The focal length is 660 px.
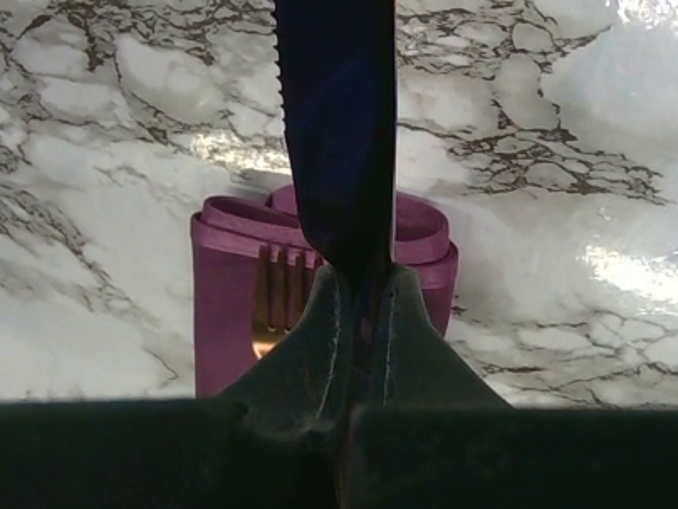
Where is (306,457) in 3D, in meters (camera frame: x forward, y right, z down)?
(0.053, -0.002, 0.016)

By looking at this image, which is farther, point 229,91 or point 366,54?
point 229,91

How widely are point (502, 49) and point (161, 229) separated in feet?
0.45

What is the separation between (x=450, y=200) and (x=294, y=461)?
0.18 meters

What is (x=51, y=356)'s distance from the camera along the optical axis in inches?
11.15

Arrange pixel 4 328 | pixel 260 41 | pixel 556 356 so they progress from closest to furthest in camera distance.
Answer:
pixel 260 41 → pixel 556 356 → pixel 4 328

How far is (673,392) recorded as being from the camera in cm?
22.5

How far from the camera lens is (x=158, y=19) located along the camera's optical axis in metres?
0.21

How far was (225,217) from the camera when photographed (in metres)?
0.22

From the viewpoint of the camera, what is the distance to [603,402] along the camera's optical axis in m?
0.23

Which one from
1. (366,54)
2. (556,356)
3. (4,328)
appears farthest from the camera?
(4,328)

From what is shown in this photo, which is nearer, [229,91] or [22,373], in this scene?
[229,91]

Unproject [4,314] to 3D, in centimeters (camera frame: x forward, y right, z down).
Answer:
(28.0, -13.4, 2.4)

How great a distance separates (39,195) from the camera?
253 millimetres

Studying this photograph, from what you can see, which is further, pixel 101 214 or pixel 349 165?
pixel 101 214

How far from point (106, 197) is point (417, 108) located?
0.12 m

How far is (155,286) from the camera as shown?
25.7cm

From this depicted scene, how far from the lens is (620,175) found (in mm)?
199

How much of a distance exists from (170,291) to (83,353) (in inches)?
2.05

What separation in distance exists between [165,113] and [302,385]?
0.16 meters

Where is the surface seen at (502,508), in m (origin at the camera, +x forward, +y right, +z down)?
(0.031, 0.008, 0.012)

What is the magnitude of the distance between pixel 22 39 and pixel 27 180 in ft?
0.17

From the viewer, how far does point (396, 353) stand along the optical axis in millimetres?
97
